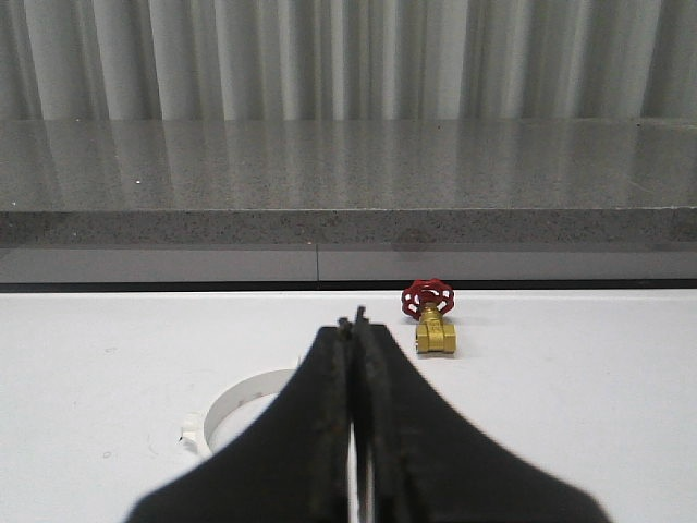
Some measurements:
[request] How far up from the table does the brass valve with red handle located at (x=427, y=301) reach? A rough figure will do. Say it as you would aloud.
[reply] four centimetres
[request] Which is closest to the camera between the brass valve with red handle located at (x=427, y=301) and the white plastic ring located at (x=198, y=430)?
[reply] the white plastic ring
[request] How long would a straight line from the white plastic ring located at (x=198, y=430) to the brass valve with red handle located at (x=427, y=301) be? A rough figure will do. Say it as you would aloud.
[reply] twenty-four centimetres
